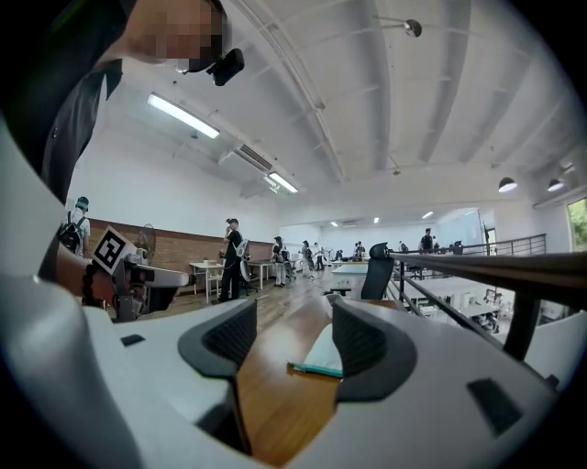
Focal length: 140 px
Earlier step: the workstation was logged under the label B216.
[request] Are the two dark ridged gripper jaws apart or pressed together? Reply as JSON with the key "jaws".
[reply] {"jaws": "apart"}
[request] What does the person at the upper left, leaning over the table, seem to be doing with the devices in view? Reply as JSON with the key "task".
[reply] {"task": "using hand-held grippers to handle an item on the table"}
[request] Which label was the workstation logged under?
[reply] B216
[request] Need depth of the spot at 323,356 from the camera.
[reply] approximately 30 cm
[request] Please determine how far apart the spot at 323,356 and the surface at 224,151 are.
[reply] approximately 323 cm
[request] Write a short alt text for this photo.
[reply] Gripper's view of a busy, white-ceilinged workspace
